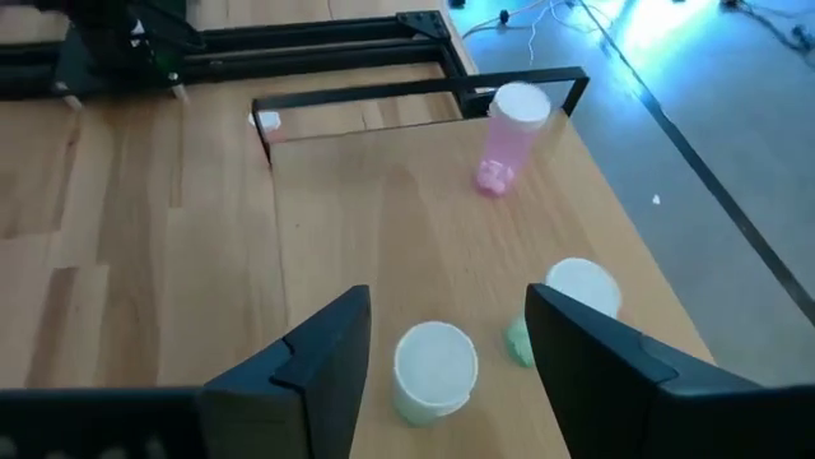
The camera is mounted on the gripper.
> how about the pink bottle at (x=511, y=134), up or down from the tool axis in the gripper cam?
Up.
> If the hand keeps moving straight where it points, how far until the fingertips are level with the pink bottle at (x=511, y=134)?
About 10.5 cm.
> Which way should I jog the tool to line it up with the pink bottle at (x=511, y=134), left or right?
Right.
